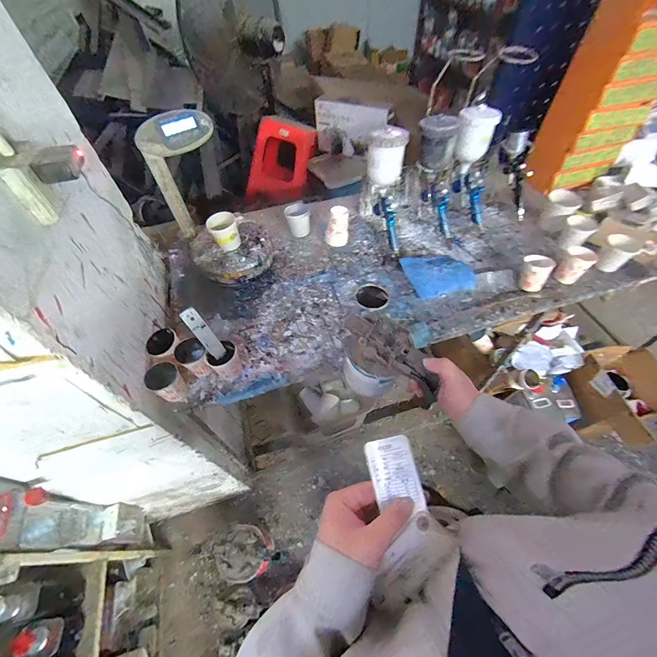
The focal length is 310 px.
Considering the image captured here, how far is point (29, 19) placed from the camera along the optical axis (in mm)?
1496

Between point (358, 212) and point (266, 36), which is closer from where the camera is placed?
point (358, 212)

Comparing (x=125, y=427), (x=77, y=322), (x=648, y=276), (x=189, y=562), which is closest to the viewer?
(x=77, y=322)

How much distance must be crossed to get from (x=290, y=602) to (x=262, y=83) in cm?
203.9

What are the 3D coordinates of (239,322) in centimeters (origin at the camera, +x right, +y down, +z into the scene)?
(-22.9, -1.6, 80.5)

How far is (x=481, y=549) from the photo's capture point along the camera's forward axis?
0.291m

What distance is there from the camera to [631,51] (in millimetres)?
720

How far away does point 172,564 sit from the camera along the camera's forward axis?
3.556 feet

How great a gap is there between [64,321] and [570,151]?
129.9cm

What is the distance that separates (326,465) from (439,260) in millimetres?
956

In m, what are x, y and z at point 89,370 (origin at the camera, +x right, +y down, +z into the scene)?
(-0.377, 0.066, 0.497)

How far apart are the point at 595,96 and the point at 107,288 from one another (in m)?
1.197

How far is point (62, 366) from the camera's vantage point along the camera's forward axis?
447 millimetres

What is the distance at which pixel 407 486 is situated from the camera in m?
0.335

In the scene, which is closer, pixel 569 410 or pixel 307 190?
pixel 569 410

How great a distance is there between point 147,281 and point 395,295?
62.0 centimetres

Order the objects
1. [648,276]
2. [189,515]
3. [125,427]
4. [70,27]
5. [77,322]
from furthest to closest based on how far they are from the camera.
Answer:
[70,27] > [189,515] > [648,276] > [125,427] > [77,322]

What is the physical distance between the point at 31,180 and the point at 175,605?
124.4 cm

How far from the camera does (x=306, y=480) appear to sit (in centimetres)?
130.2

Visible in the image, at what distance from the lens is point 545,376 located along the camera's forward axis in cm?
107.2

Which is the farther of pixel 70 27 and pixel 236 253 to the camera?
pixel 70 27

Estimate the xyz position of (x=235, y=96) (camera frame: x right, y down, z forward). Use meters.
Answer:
(-0.511, -1.273, 1.729)

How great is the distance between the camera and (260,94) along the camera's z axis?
1667 mm
